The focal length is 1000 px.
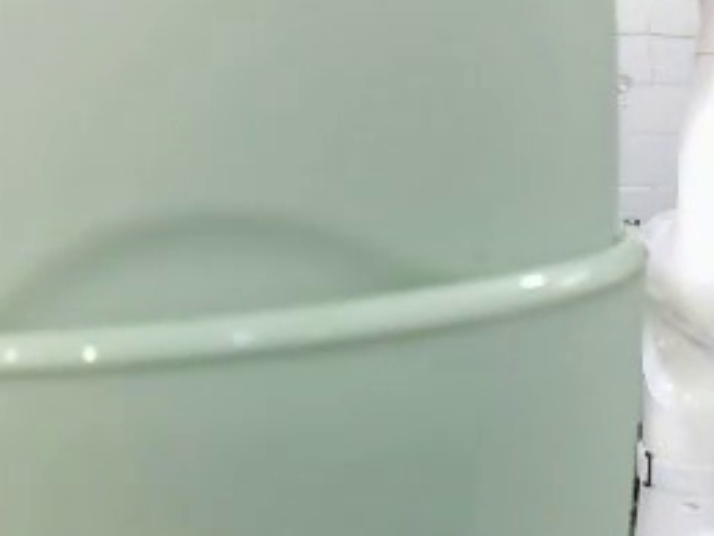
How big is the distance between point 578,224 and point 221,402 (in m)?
0.030

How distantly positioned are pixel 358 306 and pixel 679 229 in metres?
0.834

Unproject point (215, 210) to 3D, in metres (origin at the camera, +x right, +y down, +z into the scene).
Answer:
(-0.009, -0.004, 0.064)

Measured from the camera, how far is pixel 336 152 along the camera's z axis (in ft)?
0.213

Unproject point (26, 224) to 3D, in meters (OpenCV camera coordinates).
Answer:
(-0.022, -0.003, 0.064)

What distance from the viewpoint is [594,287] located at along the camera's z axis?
75mm

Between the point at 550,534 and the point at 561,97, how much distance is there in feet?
0.111

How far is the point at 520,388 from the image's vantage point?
0.236 ft

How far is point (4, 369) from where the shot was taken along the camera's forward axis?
0.064m

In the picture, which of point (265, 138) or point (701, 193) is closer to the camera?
point (265, 138)

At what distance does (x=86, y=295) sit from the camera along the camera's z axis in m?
0.065

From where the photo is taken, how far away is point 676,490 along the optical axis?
2.909 ft

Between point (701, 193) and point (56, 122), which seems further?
point (701, 193)

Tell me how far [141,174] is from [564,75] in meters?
0.032

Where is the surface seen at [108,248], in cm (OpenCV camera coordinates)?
(-1.6, -0.1, 6.4)

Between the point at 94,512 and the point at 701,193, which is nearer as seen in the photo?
the point at 94,512

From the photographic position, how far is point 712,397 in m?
0.877

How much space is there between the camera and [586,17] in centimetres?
7.4

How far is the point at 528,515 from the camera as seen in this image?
75mm

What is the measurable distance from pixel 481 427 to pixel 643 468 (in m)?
0.903
